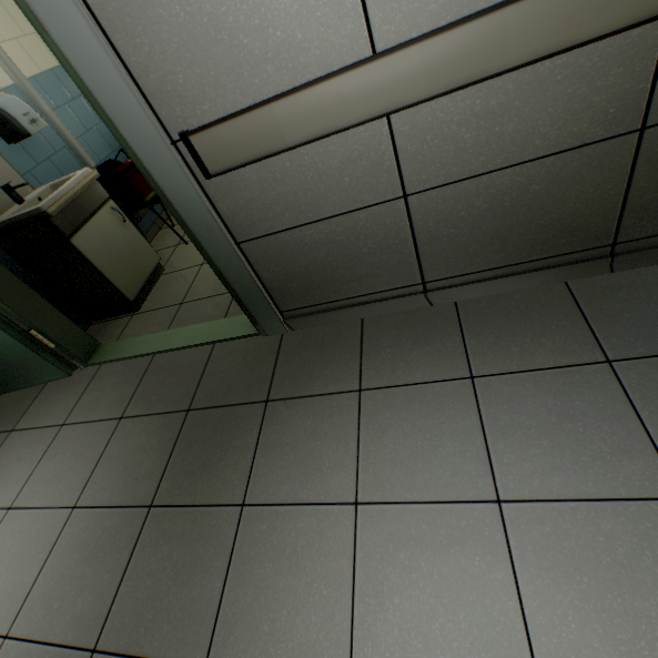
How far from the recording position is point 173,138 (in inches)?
54.2

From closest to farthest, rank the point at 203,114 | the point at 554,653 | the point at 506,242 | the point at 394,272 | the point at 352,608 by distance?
the point at 554,653, the point at 352,608, the point at 203,114, the point at 506,242, the point at 394,272

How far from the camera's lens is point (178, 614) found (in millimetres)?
1322

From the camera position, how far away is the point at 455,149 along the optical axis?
1316 millimetres

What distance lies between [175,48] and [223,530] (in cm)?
179

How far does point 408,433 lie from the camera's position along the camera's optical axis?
4.82 ft

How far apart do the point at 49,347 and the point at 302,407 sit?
1.98m

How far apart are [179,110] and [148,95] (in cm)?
11

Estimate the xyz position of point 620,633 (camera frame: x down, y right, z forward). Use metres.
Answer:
(0.78, 0.75, 0.92)

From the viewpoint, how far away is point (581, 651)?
3.04ft

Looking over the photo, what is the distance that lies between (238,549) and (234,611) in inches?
7.6

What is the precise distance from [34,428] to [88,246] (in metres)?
1.31

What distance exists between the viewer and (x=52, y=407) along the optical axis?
2483 mm

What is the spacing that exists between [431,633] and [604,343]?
122cm

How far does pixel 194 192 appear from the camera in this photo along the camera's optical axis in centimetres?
151

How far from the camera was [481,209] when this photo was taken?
148 centimetres

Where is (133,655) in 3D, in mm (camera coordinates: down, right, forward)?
(1167, -698, 1283)

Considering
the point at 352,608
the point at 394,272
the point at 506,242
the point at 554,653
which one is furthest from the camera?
the point at 394,272

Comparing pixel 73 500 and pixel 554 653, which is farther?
pixel 73 500

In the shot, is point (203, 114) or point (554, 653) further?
point (203, 114)

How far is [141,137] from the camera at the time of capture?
4.44ft

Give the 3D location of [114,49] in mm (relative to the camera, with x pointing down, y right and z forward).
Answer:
(-936, -716, 1177)

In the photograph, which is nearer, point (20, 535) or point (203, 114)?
point (203, 114)
